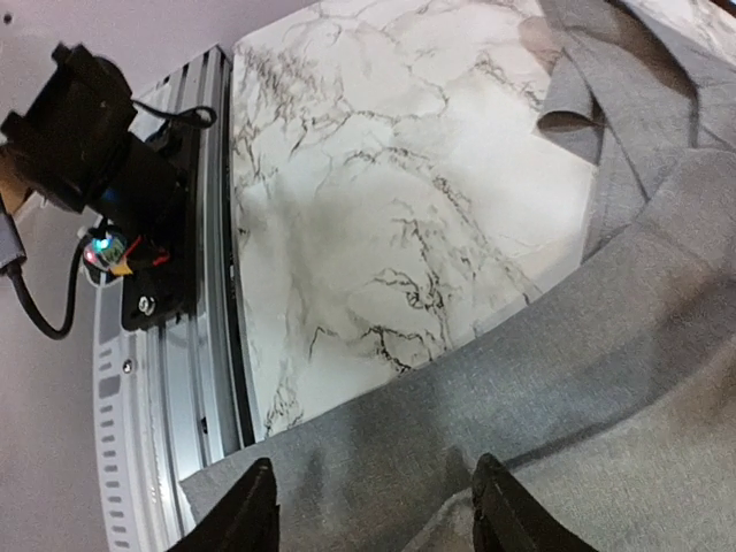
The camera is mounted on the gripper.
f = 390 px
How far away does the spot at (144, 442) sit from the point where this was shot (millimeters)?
approx. 211 millimeters

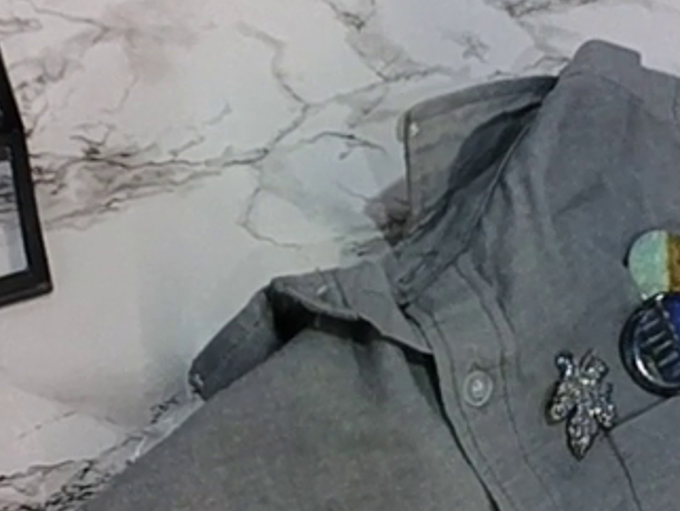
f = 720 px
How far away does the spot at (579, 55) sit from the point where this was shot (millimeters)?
approx. 288 millimeters

